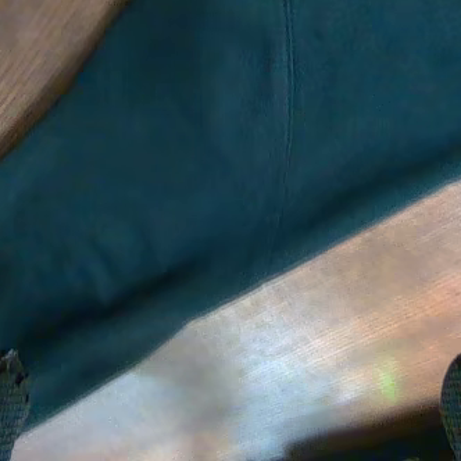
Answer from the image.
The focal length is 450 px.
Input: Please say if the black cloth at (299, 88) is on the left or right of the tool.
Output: right
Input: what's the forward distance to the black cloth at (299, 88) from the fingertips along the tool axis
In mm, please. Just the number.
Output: 112
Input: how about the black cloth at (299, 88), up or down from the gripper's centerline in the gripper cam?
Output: up
